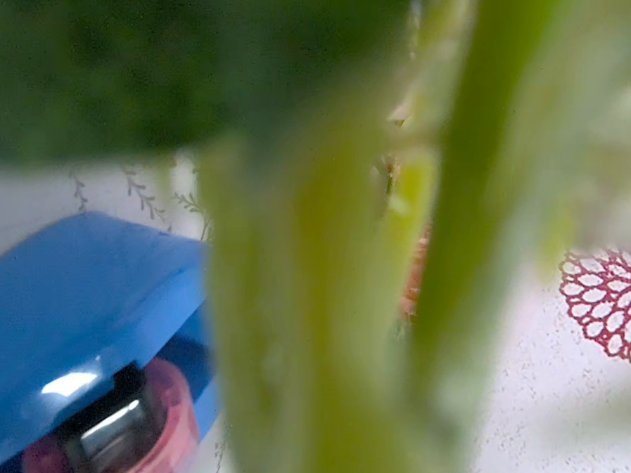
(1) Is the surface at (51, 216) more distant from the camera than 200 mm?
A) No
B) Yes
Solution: A
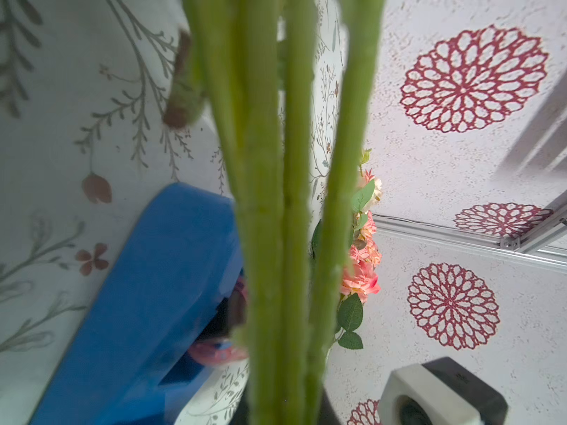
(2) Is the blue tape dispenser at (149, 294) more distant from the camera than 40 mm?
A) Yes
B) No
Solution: A
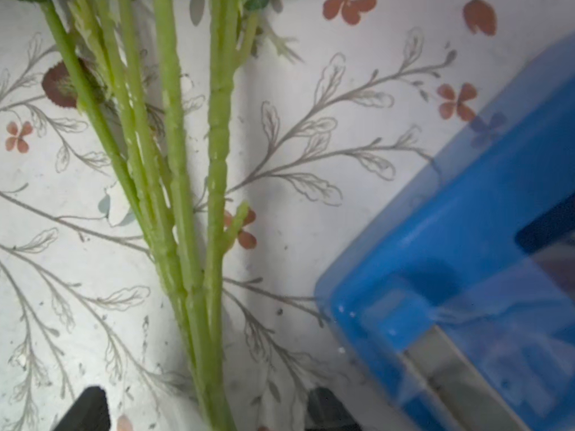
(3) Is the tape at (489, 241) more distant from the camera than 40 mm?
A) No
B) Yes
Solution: B
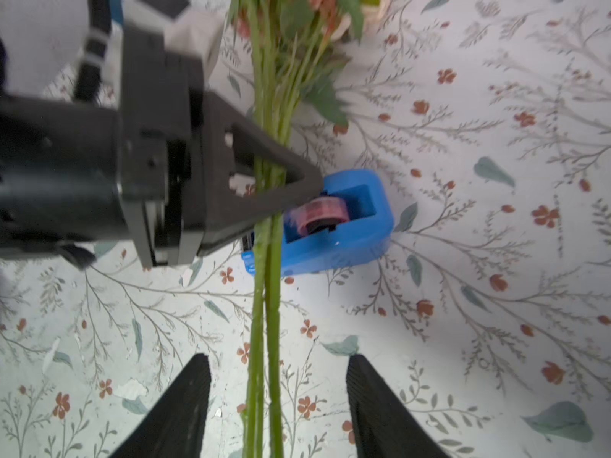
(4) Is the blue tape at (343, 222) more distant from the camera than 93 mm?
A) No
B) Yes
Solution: B
